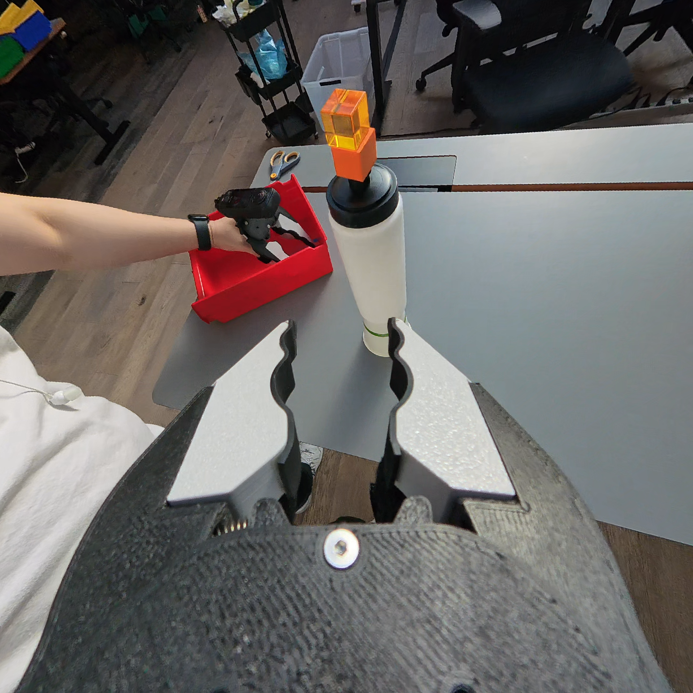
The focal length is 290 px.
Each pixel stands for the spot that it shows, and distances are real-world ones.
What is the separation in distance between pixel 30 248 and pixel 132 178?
2.74 meters

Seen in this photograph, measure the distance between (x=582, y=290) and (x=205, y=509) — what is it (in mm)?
622

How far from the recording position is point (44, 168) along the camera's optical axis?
9.145 ft

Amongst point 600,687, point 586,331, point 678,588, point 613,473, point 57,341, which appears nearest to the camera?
point 600,687

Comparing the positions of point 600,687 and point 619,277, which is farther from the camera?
point 619,277

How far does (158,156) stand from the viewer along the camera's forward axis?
7.942 feet

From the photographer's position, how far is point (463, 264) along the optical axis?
0.56 meters

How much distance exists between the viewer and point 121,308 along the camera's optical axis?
1802 mm

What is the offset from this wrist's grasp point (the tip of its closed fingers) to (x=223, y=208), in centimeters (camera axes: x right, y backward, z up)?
(-20.4, -33.1, 21.7)

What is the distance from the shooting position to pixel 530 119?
41.13 inches

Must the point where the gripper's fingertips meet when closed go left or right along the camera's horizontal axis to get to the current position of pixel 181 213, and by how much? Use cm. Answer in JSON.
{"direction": "left", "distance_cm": 116.3}

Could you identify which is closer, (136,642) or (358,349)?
(136,642)

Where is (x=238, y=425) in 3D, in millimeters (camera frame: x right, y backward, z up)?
(-29, -79, -21)

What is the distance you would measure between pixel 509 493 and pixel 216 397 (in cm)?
8.0

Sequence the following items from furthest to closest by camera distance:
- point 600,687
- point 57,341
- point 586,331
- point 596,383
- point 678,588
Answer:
point 57,341 > point 678,588 > point 586,331 > point 596,383 > point 600,687

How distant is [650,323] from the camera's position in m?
0.45

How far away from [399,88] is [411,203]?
6.863 feet

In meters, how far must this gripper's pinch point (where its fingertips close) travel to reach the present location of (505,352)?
0.42

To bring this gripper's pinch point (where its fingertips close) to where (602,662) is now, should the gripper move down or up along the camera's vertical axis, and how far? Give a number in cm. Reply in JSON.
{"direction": "down", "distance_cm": 5.6}

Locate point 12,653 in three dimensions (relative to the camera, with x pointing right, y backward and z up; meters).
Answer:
(-0.216, -0.188, -0.199)

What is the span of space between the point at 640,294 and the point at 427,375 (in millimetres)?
590

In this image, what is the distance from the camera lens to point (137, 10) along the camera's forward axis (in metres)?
3.25

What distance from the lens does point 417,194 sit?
65.5 centimetres

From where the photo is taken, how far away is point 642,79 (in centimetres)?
160.9

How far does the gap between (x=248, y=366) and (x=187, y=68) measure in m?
4.37

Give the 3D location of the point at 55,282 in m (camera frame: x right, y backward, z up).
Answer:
(-2.046, -2.046, 0.448)

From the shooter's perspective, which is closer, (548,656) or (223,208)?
(548,656)
